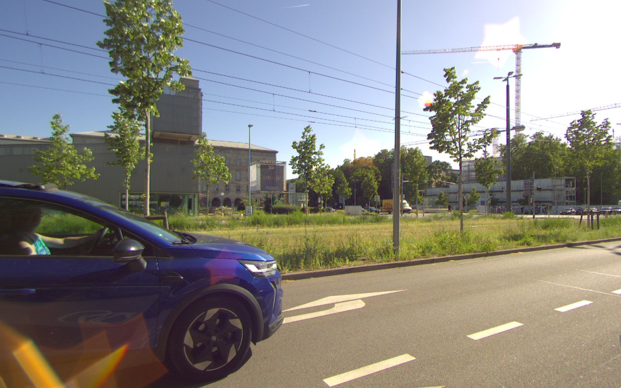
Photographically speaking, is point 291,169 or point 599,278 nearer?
point 599,278

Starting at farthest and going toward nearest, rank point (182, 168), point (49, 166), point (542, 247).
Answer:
point (182, 168), point (49, 166), point (542, 247)

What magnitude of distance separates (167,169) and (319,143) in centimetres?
2038

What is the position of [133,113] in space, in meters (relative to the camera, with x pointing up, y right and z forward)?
(1.56, -3.58, 6.86)

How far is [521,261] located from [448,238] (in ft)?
7.35

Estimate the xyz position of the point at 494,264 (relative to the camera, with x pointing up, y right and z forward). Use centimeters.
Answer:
(-156, 421, 776)

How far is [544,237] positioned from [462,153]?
13.4ft

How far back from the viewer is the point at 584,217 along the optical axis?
56.7 feet

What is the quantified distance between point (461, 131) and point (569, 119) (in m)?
10.1

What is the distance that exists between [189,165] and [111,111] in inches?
812

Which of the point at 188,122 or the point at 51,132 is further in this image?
the point at 188,122

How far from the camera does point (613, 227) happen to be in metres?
16.3

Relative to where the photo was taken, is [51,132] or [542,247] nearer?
[542,247]

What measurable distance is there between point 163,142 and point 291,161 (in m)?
19.3

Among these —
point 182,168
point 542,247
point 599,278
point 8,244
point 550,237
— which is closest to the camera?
point 8,244

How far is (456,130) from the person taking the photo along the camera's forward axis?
11.8 m

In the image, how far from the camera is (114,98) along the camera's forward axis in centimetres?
630

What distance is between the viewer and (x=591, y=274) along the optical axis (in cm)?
703

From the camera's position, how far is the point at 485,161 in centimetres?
3149

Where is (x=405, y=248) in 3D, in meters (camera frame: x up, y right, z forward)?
(-1.49, 2.69, 9.63)

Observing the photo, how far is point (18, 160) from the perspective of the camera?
1151 inches

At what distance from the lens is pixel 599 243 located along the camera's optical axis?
12.2 meters

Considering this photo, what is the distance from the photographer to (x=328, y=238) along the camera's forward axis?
11.5m
